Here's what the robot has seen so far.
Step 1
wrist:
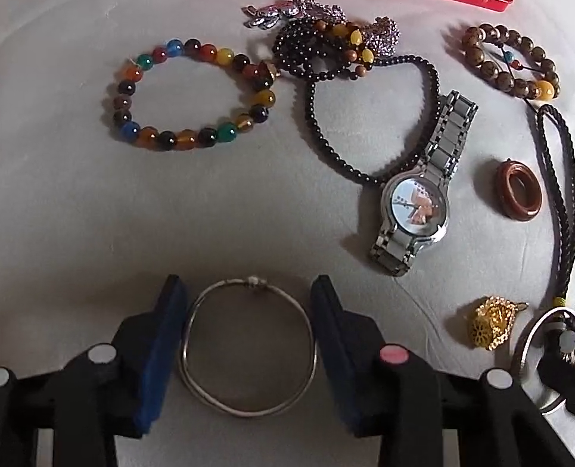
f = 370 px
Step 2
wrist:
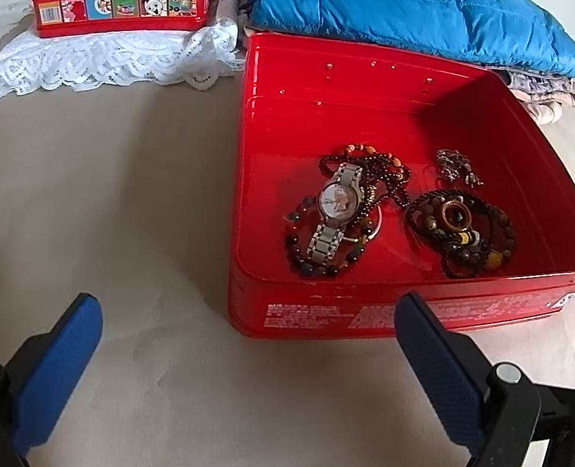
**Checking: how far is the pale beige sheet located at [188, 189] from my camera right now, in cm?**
25.1 centimeters

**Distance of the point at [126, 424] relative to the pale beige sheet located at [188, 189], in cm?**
16.3 centimeters

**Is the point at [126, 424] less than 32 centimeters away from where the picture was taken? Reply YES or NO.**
YES

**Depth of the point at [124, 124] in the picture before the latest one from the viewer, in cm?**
13.1 centimeters

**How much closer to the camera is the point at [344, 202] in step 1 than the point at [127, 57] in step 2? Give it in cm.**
17.2 centimeters

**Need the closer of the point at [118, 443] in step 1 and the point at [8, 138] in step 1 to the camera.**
the point at [118, 443] in step 1

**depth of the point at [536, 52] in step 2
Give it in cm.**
33.3 centimeters

